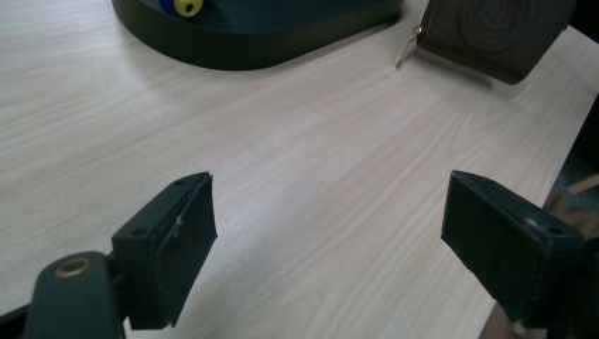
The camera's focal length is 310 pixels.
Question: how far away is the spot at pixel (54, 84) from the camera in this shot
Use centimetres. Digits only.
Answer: 16.8

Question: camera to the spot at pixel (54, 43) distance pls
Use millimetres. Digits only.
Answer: 182

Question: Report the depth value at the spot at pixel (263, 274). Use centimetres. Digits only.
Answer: 14.5

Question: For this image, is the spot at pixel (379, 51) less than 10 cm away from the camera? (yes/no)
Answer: no

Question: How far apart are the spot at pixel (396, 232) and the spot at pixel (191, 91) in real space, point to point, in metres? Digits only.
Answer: 0.151

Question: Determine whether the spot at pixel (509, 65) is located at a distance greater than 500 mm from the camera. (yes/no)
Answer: no

